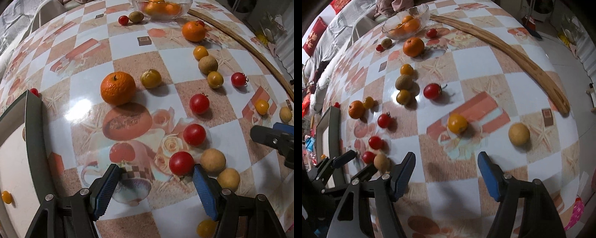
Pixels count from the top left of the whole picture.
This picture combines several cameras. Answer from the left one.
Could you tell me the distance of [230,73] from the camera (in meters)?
0.159

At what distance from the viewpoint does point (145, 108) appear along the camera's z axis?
5.51 inches

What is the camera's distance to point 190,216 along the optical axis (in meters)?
0.101

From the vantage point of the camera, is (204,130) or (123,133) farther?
(123,133)

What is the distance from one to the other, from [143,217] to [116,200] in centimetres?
3.2

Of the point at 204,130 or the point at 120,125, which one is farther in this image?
the point at 120,125

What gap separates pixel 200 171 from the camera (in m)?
0.093

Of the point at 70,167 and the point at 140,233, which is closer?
the point at 140,233

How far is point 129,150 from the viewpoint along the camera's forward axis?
0.412 feet

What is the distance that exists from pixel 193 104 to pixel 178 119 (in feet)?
0.075

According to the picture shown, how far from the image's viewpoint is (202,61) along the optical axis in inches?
5.62

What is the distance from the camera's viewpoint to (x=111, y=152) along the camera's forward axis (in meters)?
0.125

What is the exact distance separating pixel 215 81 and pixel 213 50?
8.7 centimetres

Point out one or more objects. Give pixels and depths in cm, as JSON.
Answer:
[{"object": "red cherry tomato", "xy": [181, 163], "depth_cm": 10.3}, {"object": "yellowish tomato", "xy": [151, 78], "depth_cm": 13.2}, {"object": "large mandarin", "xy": [118, 88], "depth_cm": 11.8}, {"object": "round tabletop", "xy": [131, 44], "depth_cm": 17.6}]

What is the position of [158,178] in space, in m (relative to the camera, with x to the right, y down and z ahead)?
(0.011, 0.058, 0.116)

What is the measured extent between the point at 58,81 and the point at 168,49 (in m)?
0.171

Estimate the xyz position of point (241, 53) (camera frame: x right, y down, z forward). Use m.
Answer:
(0.178, -0.134, 0.179)

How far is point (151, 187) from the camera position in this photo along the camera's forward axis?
11.3cm
